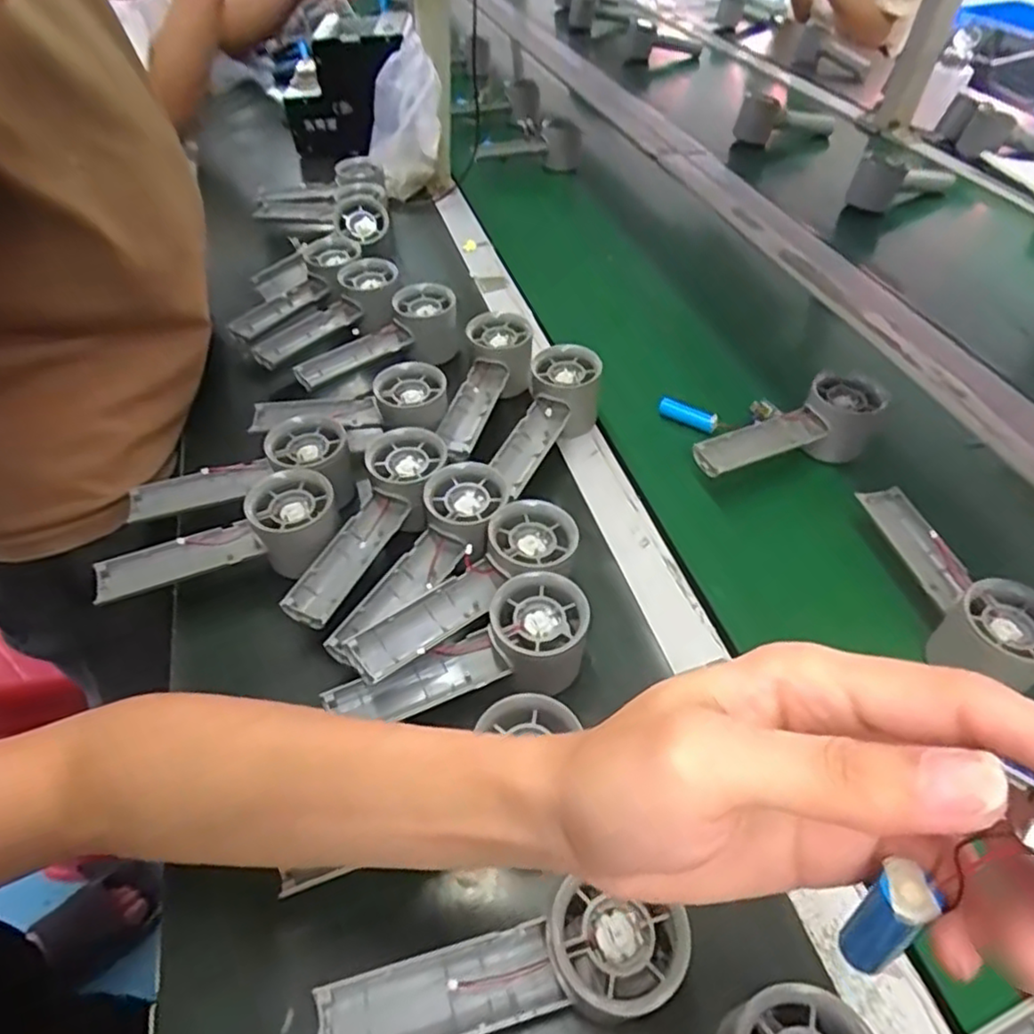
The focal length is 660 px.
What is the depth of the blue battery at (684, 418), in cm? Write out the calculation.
Edge pixels: (658, 404), (717, 427)
Actual size ≈ 5.5 cm
Size in pixels = √((717 - 658)² + (427 - 404)²) = 63 px
Distance from the camera = focal length · actual size / size in pixels = 660 · 5.5 / 63 = 57.6 cm
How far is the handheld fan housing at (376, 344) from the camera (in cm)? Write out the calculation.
Edge pixels: (293, 369), (459, 335)
Actual size ≈ 15.7 cm
Size in pixels = √((459 - 293)² + (369 - 335)²) = 169 px
Distance from the camera = focal length · actual size / size in pixels = 660 · 15.7 / 169 = 61.3 cm
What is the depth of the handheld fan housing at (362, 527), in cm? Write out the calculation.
Edge pixels: (423, 429), (310, 628)
Actual size ≈ 15.9 cm
Size in pixels = √((423 - 310)² + (628 - 429)²) = 229 px
Distance from the camera = focal length · actual size / size in pixels = 660 · 15.9 / 229 = 45.8 cm
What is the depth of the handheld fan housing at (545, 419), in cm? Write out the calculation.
Edge pixels: (578, 345), (514, 500)
Actual size ≈ 13.8 cm
Size in pixels = √((578 - 514)² + (500 - 345)²) = 168 px
Distance from the camera = focal length · actual size / size in pixels = 660 · 13.8 / 168 = 54.2 cm
